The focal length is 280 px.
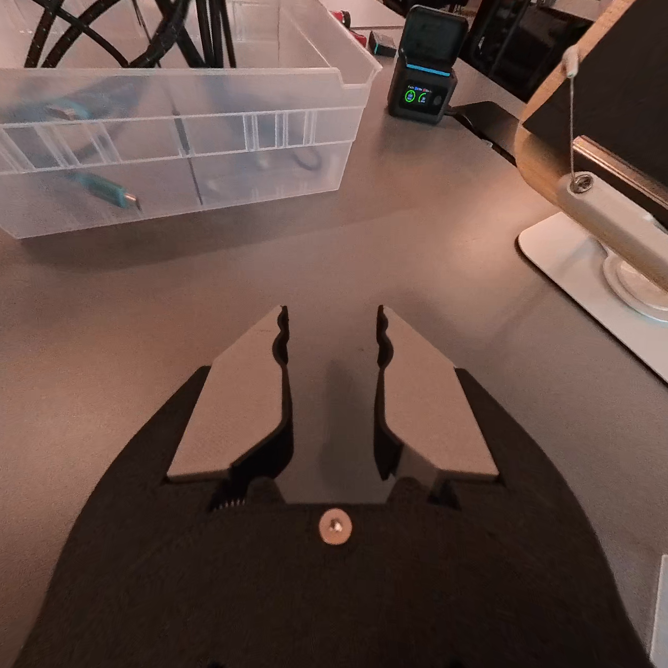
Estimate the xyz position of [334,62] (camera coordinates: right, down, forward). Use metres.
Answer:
(0.000, -0.230, 0.238)

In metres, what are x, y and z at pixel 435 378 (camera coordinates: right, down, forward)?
(0.032, 0.014, 0.089)

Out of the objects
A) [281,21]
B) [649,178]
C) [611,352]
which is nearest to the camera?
[649,178]

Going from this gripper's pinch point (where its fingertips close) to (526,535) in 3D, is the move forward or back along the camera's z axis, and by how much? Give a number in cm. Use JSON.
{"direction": "back", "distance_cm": 10.0}

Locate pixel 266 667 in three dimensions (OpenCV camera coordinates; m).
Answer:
(-0.009, 0.043, 0.036)

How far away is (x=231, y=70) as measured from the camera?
16.6cm

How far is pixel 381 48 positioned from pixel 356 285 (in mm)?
491

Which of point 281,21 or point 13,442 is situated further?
point 281,21

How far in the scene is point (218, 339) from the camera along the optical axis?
195mm

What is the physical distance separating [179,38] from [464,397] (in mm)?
305

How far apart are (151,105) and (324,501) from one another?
253mm

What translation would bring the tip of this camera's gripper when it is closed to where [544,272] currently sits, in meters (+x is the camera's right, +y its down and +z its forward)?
(0.210, -0.047, 0.126)

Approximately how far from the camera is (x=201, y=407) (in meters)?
0.078

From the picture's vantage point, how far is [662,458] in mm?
204

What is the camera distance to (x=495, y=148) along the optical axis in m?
0.393

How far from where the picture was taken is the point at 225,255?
230 mm

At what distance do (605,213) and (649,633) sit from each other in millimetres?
241

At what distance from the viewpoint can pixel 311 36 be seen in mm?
259

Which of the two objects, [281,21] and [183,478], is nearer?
[183,478]

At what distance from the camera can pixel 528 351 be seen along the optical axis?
0.755 ft

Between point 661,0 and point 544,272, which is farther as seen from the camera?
point 544,272

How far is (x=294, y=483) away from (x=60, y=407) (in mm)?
141

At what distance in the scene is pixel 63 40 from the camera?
0.243 m

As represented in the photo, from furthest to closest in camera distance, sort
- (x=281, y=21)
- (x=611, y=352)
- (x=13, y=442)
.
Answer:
(x=281, y=21)
(x=611, y=352)
(x=13, y=442)

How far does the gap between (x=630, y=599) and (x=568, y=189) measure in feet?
0.822

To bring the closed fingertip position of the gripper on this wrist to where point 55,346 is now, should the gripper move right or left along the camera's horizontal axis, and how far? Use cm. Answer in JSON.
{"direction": "left", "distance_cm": 17.4}

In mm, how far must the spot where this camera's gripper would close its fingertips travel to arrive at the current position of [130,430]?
135
